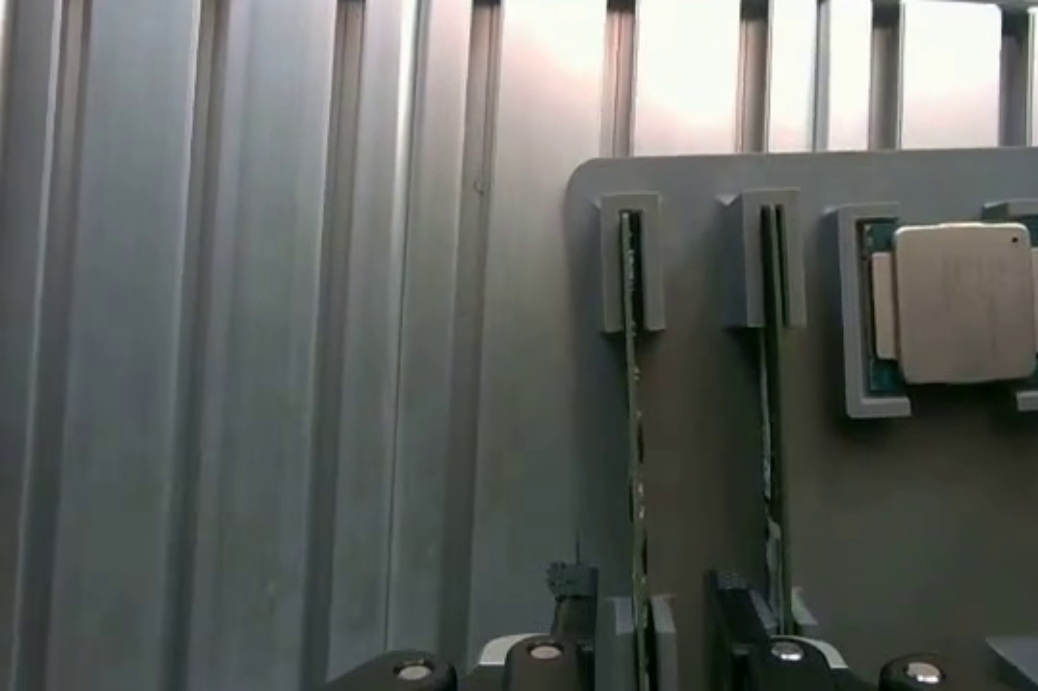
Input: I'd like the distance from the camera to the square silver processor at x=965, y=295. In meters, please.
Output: Roughly 0.203m.
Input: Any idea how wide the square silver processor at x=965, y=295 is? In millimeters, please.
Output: roughly 40mm
